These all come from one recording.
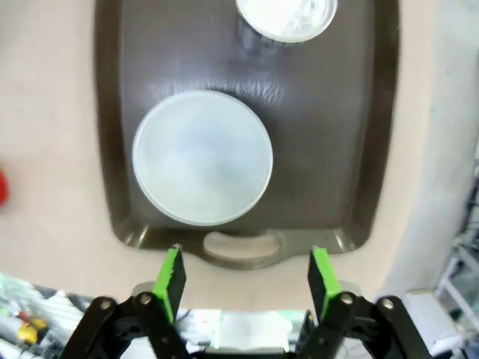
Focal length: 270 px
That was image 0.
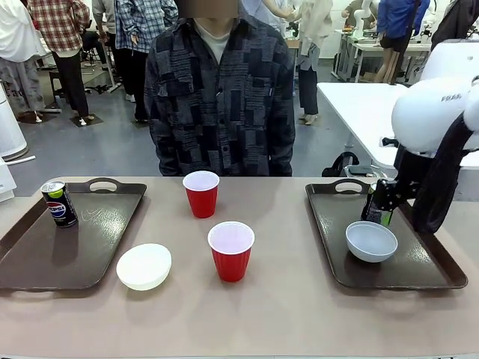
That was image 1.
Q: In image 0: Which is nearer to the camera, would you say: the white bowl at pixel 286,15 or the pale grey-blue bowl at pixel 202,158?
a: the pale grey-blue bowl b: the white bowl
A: b
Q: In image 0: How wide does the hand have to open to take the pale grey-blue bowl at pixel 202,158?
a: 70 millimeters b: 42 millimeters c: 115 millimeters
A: c
